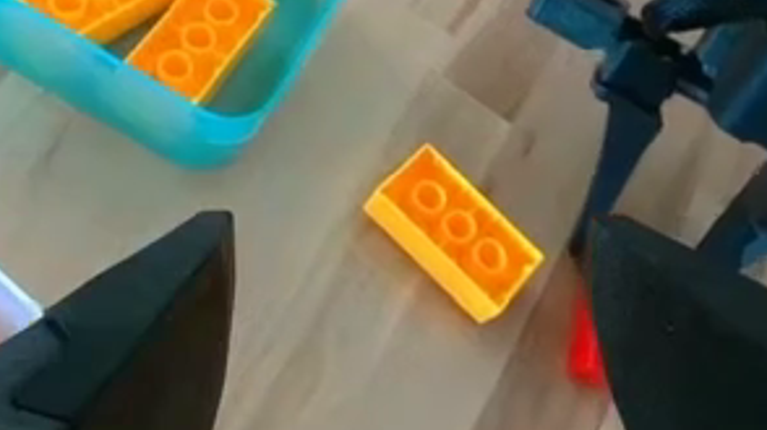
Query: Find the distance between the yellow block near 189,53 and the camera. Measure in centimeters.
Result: 32.9 centimeters.
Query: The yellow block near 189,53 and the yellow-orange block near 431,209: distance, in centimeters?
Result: 11.3 centimeters.
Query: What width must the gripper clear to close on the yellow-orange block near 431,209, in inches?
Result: 1.4 inches.
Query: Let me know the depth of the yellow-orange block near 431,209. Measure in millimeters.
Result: 332 millimeters.
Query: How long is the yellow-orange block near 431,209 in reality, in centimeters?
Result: 6.5 centimeters.
